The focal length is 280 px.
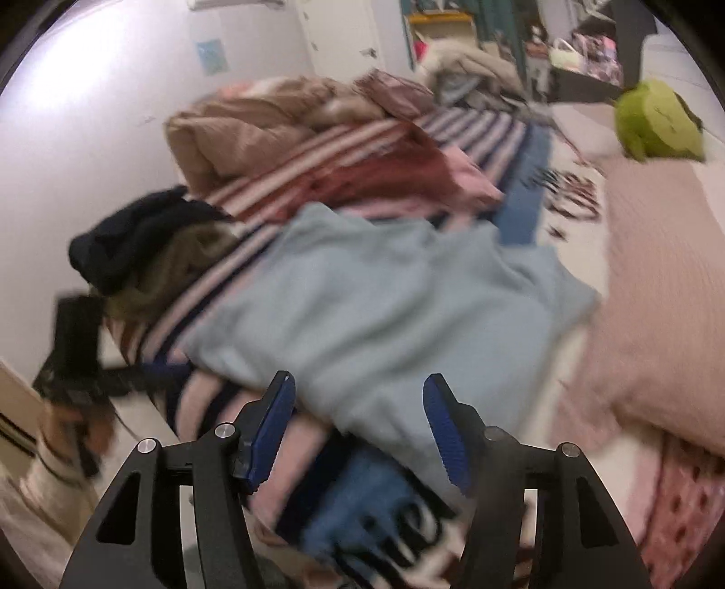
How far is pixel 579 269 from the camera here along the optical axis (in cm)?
25.7

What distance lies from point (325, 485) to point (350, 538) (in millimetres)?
46

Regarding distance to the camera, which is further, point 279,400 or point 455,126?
point 455,126

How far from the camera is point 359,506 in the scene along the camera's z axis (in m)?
0.16

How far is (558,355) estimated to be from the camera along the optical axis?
20.0cm

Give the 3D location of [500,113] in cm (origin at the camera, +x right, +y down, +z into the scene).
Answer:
(61.1, -82.3, 85.2)

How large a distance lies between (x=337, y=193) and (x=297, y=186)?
0.689 feet

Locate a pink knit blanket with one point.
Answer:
[666, 290]

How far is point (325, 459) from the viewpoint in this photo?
190 millimetres

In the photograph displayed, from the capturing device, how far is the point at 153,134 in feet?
4.83

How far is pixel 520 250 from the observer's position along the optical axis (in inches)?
10.12

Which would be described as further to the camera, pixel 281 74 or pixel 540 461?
pixel 281 74

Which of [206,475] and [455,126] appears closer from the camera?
[206,475]

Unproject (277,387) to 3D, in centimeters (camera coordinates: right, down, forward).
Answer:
(-3.1, 3.1, 10.5)

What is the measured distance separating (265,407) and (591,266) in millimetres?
374

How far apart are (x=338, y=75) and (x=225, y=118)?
2.90m

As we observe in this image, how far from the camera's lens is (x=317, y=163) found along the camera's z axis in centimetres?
64.0

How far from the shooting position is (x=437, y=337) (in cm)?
22.5

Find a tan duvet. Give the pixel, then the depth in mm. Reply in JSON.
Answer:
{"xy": [254, 132], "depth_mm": 668}
